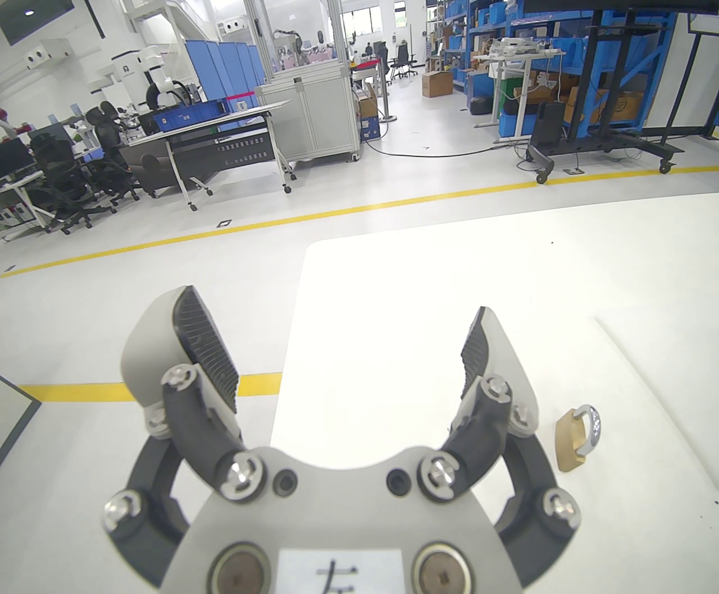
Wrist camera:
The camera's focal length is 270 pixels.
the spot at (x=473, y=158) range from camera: 240cm
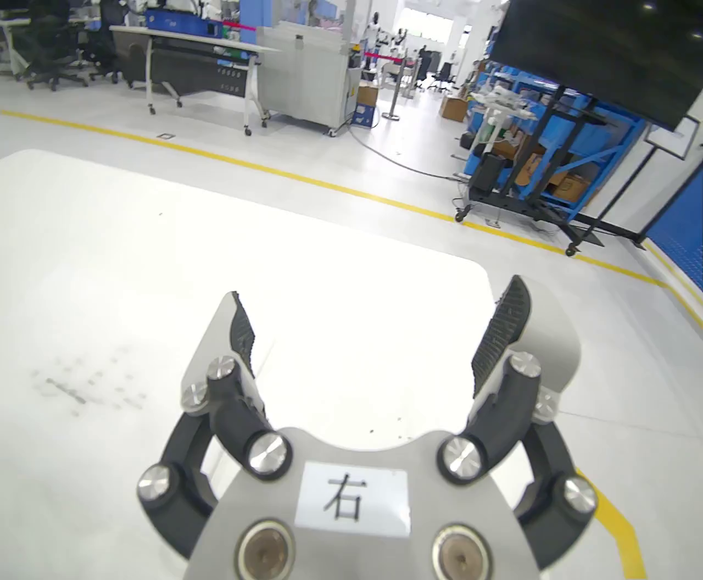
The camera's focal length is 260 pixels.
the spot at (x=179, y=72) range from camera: 231cm
